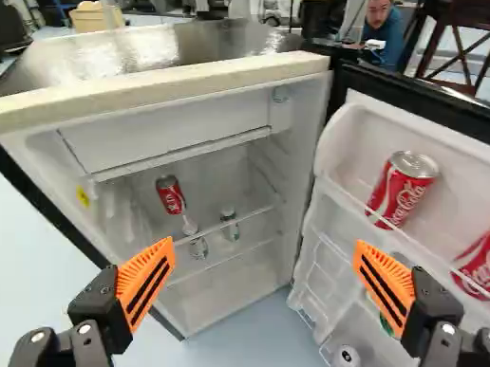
Euclidean the red drink can seen at [408, 173]–the fridge seen at [282, 137] (cm)	32.6
grip width for the red drink can seen at [408, 173] (cm)	5.5
the red drink can seen at [408, 173] depth (cm)	26.9
length of the red drink can seen at [408, 173] (cm)	10.9
